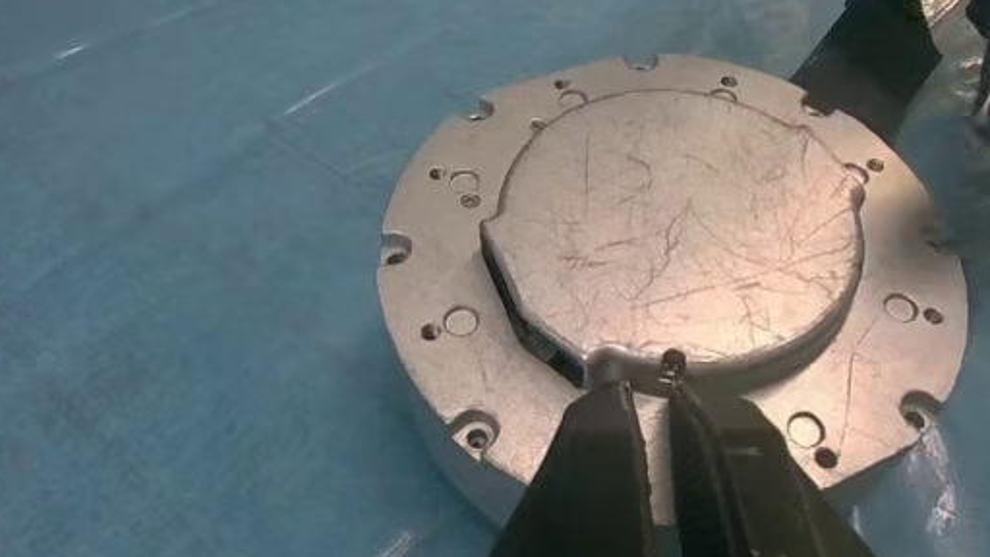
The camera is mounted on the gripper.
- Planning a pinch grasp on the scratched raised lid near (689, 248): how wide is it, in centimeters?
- I'd estimate 5.9 centimeters.
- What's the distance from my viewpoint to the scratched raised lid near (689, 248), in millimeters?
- 119 millimeters from the camera.
